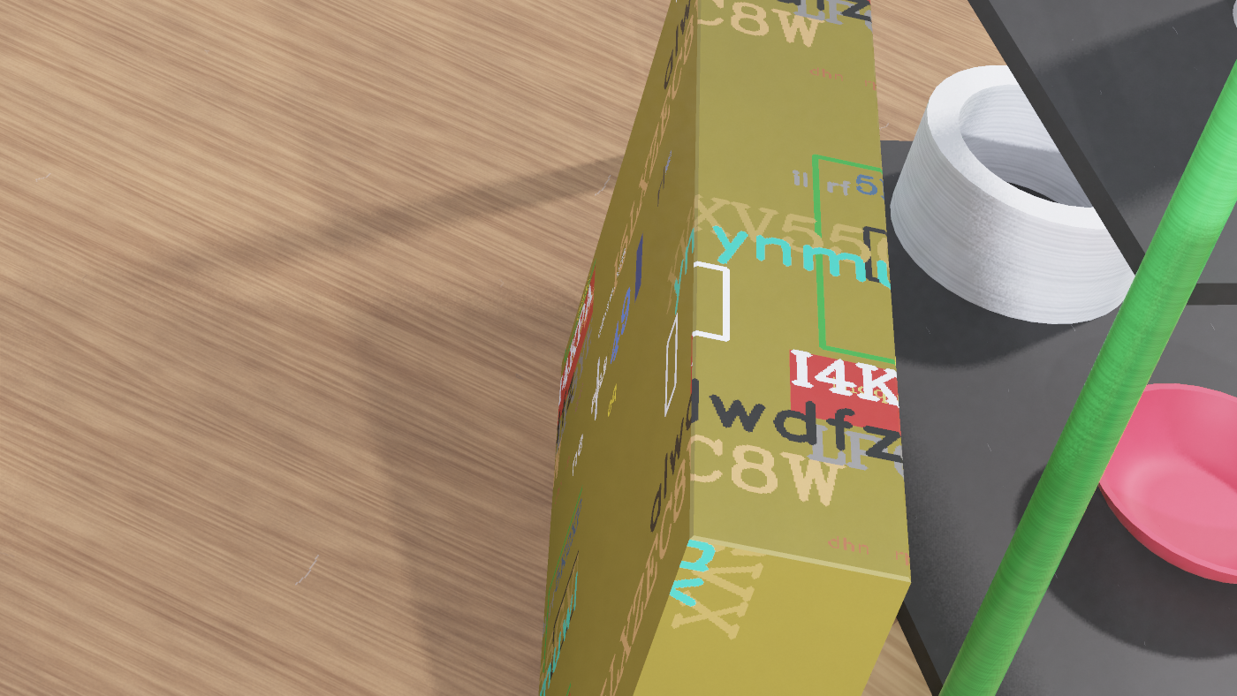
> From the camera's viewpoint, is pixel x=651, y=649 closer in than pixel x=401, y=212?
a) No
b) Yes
b
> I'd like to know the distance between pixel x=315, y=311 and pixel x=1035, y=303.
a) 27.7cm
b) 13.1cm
a
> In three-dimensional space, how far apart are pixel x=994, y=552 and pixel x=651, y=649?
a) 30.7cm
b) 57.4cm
a
